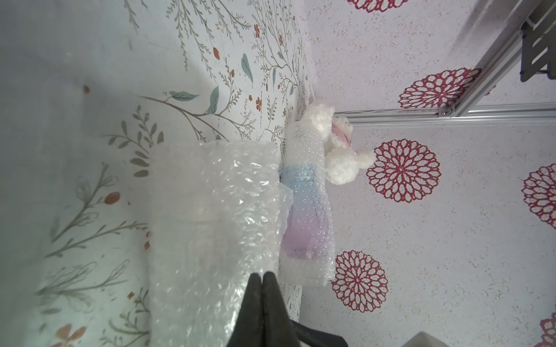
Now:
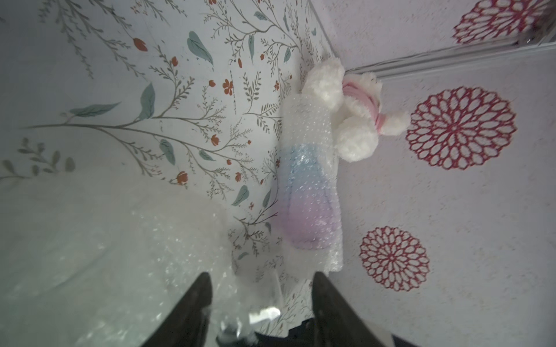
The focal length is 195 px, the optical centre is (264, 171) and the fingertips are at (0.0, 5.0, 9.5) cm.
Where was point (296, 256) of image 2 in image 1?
[297, 264]
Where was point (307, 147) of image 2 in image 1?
[309, 165]
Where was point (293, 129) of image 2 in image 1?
[297, 150]
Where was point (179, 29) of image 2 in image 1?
[238, 50]
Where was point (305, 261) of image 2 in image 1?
[307, 268]
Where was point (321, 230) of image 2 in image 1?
[322, 239]
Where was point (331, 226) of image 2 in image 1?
[329, 236]
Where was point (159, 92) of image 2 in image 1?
[221, 95]
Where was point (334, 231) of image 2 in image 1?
[331, 241]
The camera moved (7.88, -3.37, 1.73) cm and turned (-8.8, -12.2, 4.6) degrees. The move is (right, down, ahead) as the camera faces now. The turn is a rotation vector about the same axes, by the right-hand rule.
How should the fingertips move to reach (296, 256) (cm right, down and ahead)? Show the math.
Same point in image 1: (297, 264)
Lens distortion: small
With the camera's turn undone = (297, 264) rotated by (8.8, 12.2, -4.6) degrees = (345, 229)
Disparity in x = 345 − 296 = 49 px
Pixels from centre = 345 − 264 = 81 px
Depth = (focal length × move right − pixels from centre × move ahead) ÷ disparity = (195 × 7.88 − 81 × 1.73) ÷ 49 = (1536.6 − 140.13) ÷ 49 = 1396.47 ÷ 49 = 28.5 cm
Right of the camera ≈ 4.7 cm
Down from the camera ≈ 11.7 cm
From the fingertips = (right, down, depth) − fingertips = (4.7, 11.7, 28.5) − (0.0, 5.0, 9.5) = (4.7, 6.7, 19.0) cm
Would the fingertips close on that exact spot? no
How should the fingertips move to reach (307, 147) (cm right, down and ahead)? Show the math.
Same point in image 1: (309, 165)
Lens distortion: small
With the camera's turn undone = (309, 165) rotated by (8.8, 12.2, -4.6) degrees = (355, 127)
Disparity in x = 355 − 307 = 48 px
Pixels from centre = 355 − 264 = 91 px
Depth = (focal length × move right − pixels from centre × move ahead) ÷ disparity = (195 × 7.88 − 91 × 1.73) ÷ 48 = (1536.6 − 157.43) ÷ 48 = 1379.17 ÷ 48 = 28.7 cm
Right of the camera = (x − centre x) × depth ÷ focal length = (307 − 264) × 28.7 ÷ 195 = 6.3 cm
Down from the camera = (y − centre y) × depth ÷ focal length = (147 − 171) × 28.7 ÷ 195 = -3.5 cm
From the fingertips = (right, down, depth) − fingertips = (6.3, -3.5, 28.7) − (0.0, 5.0, 9.5) = (6.3, -8.5, 19.2) cm
Would the fingertips close on that exact spot? no
